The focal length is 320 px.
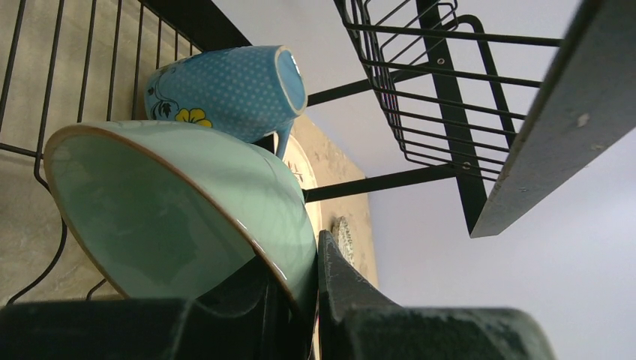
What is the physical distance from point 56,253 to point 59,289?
20 mm

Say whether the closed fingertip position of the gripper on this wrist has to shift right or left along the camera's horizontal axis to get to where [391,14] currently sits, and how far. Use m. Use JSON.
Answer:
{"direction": "right", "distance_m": 0.092}

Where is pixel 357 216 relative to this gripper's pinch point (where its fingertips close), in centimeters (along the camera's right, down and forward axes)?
(10.0, 6.8, 70.6)

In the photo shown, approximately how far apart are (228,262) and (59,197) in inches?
3.07

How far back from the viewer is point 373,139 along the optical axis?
0.782 metres

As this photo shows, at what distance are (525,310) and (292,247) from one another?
38.17 inches

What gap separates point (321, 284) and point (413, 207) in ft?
3.220

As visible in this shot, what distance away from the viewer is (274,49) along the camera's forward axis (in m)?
0.231

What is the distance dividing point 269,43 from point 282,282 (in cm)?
41.9

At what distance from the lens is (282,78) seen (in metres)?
0.228

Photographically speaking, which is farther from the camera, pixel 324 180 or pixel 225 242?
pixel 324 180

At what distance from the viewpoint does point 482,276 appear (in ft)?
2.942

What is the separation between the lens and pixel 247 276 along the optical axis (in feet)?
0.292

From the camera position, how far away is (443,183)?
39.60 inches

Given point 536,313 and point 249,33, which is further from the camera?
point 536,313

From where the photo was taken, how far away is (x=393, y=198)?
1.053 metres

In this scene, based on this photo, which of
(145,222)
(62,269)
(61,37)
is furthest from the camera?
(61,37)

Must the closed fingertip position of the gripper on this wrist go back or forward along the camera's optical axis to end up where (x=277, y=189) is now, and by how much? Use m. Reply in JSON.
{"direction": "back", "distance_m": 0.039}

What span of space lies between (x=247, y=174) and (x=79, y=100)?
0.605 ft

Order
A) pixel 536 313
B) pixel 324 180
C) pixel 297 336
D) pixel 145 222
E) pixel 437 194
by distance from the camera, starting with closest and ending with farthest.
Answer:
pixel 297 336 < pixel 145 222 < pixel 324 180 < pixel 536 313 < pixel 437 194

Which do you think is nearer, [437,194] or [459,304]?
[459,304]

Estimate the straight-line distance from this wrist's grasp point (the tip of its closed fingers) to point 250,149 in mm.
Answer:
51

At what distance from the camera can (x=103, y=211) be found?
14.8 cm

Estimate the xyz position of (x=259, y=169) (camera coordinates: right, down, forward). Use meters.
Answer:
(-0.021, -0.004, 0.108)

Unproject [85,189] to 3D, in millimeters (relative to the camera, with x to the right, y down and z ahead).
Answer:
(-102, 3, 137)

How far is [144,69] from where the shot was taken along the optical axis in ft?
0.877

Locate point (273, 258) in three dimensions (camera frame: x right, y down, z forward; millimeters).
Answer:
(-14, 21, 89)
